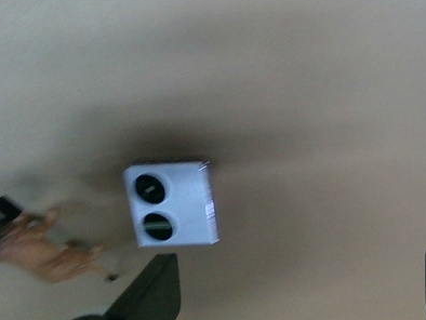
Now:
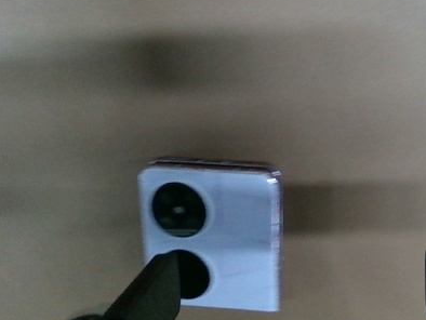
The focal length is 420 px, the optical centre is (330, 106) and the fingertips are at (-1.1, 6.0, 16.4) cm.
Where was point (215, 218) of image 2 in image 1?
[172, 192]
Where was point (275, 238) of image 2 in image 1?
[208, 201]
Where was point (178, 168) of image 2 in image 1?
[148, 165]
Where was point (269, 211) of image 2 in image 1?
[203, 186]
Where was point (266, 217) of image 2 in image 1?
[202, 190]
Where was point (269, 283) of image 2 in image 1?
[208, 228]
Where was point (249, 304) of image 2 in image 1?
[198, 240]
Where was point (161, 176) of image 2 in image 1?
[138, 170]
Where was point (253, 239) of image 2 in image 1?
[195, 203]
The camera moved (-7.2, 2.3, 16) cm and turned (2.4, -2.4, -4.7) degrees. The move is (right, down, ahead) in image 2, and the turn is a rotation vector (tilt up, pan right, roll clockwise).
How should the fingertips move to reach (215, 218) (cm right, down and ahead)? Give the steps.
In image 1: (172, 192)
Lens distortion: small
Without the rotation = (172, 192) rotated by (-2.4, 2.4, 4.7) degrees = (183, 197)
Parallax in x = 183 - 215 = -32 px
Pixels from centre = 183 - 330 = -147 px
Depth = (focal length × move right - pixels from centre × move ahead) / parallax = (420 × (-7.2) - (-147) × 16) / (-32) = (-3024 - (-2352)) / (-32) = -672 / (-32) = 21.0 cm
Right of the camera = (x - centre x) × depth / focal length = (215 - 330) × 21.0 / 420 = -5.8 cm
Down from the camera = (y - centre y) × depth / focal length = (218 - 106) × 21.0 / 420 = 5.6 cm
From the fingertips = (right, down, depth) - fingertips = (-5.8, 5.6, 21.0) - (-1.1, 6.0, 16.4) = (-4.7, -0.4, 4.6) cm
Between the fingers? no
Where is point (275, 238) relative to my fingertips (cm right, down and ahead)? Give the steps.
In image 1: (208, 201)
Lens distortion: small
Without the rotation = (208, 201) rotated by (-2.4, 2.4, 4.7) degrees = (218, 209)
Parallax in x = 218 - 275 = -57 px
Pixels from centre = 218 - 330 = -112 px
Depth = (focal length × move right - pixels from centre × move ahead) / parallax = (420 × (-7.2) - (-112) × 16) / (-57) = (-3024 - (-1792)) / (-57) = -1232 / (-57) = 21.6 cm
Right of the camera = (x - centre x) × depth / focal length = (275 - 330) × 21.6 / 420 = -2.8 cm
Down from the camera = (y - centre y) × depth / focal length = (238 - 106) × 21.6 / 420 = 6.8 cm
From the fingertips = (right, down, depth) - fingertips = (-2.8, 6.8, 21.6) - (-1.1, 6.0, 16.4) = (-1.7, 0.8, 5.2) cm
Between the fingers? no
